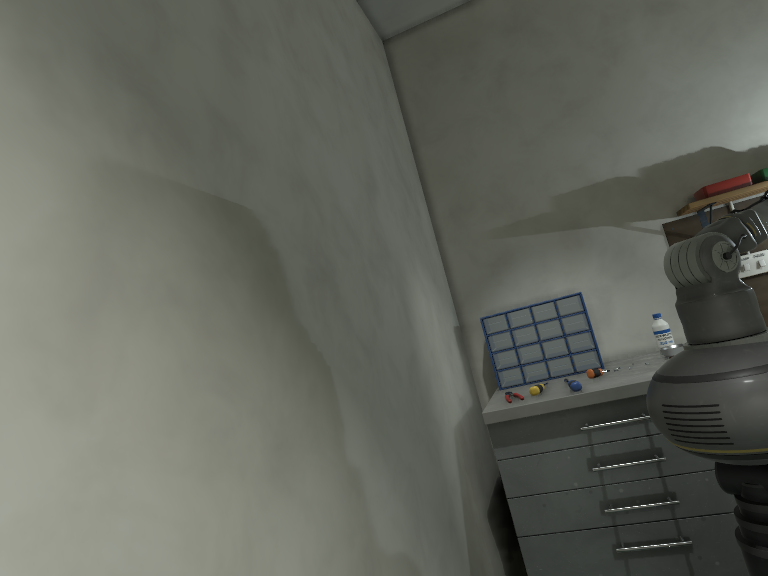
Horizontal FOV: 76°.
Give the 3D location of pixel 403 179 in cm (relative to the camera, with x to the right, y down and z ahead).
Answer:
(7.7, -43.0, 193.0)

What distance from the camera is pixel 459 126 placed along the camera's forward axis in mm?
2213

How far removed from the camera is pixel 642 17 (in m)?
1.985

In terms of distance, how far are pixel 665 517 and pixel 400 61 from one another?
6.876 feet

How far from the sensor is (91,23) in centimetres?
56.2

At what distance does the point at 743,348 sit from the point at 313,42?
4.091 ft

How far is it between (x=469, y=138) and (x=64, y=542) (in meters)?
2.113

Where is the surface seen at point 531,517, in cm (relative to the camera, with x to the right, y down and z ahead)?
(46.6, 72.5, 154.1)

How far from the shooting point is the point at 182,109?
68.1 cm

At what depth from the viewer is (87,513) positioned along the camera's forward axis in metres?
0.402

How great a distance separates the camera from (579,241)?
2.035m

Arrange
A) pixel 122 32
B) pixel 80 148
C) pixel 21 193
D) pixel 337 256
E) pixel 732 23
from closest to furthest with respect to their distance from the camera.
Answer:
pixel 21 193 < pixel 80 148 < pixel 122 32 < pixel 337 256 < pixel 732 23

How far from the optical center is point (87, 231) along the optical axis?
478mm

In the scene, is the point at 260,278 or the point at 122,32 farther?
the point at 260,278

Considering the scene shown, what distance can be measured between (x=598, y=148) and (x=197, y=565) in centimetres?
206.0

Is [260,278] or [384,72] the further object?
[384,72]

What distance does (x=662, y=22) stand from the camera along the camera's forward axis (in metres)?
1.961

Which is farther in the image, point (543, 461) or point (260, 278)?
point (543, 461)

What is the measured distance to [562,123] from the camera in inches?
81.55

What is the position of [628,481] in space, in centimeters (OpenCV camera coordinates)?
(73.3, 58.0, 146.2)

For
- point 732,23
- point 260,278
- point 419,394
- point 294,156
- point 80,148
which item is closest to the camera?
point 80,148

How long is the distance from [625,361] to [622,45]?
4.226 feet

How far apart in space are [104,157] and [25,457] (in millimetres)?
312
